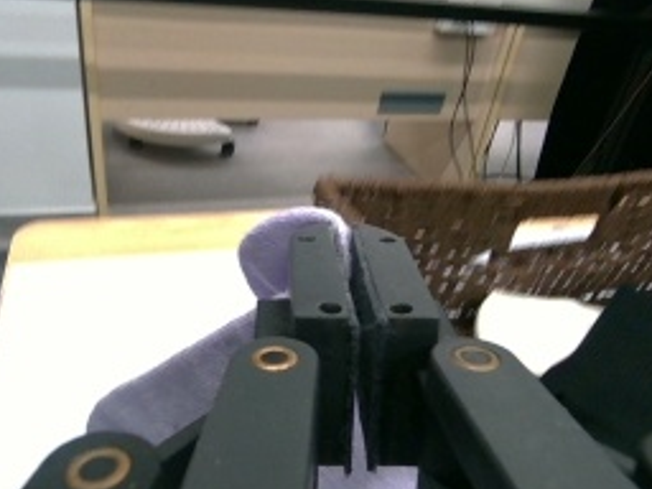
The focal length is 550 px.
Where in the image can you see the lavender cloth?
[166, 380]

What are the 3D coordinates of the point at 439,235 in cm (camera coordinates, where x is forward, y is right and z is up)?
(36.1, 7.2, 0.6)

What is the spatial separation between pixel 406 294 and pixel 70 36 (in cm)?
137.4

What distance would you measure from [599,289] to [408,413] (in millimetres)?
412

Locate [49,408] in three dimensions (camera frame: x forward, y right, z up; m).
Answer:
(0.300, -0.155, -0.092)

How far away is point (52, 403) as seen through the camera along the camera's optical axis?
30.2 centimetres

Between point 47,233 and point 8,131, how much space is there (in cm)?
102.5

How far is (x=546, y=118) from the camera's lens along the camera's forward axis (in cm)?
186.8

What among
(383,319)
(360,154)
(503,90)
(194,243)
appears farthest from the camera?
(360,154)

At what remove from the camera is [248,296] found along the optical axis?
1.335 ft

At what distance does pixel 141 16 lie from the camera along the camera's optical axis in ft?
4.192

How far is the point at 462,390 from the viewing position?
0.220ft

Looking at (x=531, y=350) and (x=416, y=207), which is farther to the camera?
(x=531, y=350)

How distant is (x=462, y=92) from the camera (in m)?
1.703

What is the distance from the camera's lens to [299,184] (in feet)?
6.351

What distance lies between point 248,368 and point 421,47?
5.350 ft

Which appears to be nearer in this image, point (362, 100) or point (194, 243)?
point (194, 243)

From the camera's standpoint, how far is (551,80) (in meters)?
1.789
